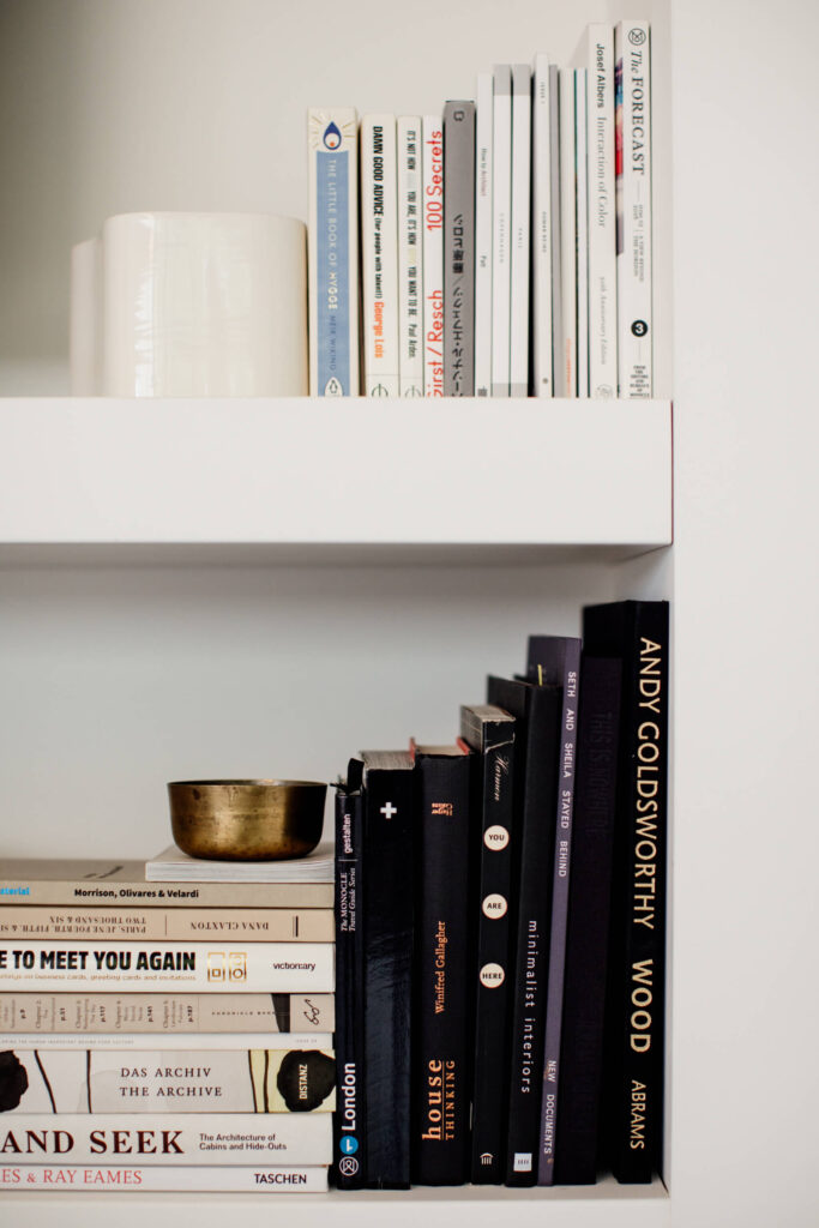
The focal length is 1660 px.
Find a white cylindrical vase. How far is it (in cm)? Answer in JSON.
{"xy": [204, 306], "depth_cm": 92.9}
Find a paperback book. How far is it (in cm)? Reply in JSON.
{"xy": [632, 209], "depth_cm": 92.3}
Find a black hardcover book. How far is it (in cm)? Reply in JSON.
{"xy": [637, 886], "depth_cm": 90.0}
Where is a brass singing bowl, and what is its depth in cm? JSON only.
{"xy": [247, 818], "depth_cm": 94.3}
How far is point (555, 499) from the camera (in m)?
0.895
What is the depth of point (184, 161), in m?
1.134
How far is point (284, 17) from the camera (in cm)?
114.2
